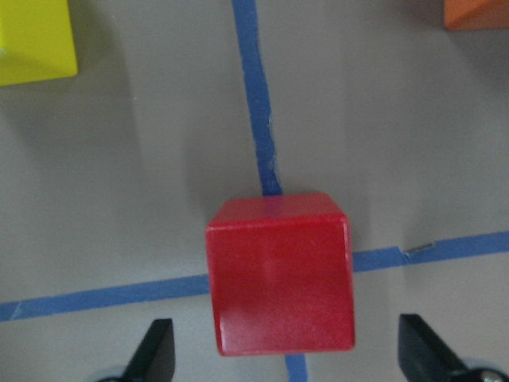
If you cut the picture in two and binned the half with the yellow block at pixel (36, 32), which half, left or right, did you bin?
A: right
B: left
B: left
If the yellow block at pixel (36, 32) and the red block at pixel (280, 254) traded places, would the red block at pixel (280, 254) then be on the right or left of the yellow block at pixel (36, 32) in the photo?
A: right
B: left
B: left
